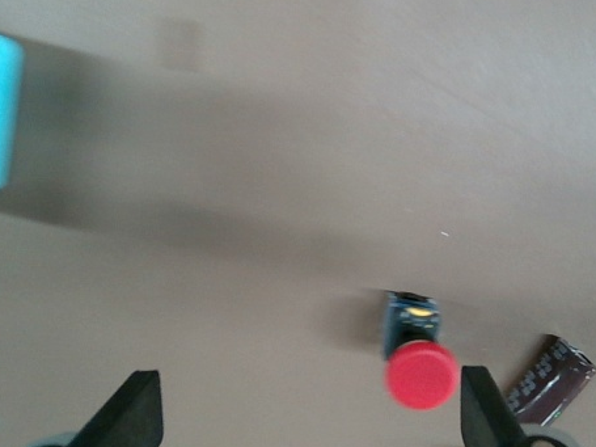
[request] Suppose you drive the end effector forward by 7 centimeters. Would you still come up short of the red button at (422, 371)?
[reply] yes
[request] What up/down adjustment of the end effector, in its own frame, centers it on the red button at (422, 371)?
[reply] Shift 4.1 centimeters down.
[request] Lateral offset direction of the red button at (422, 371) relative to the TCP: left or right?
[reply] Looks like right.
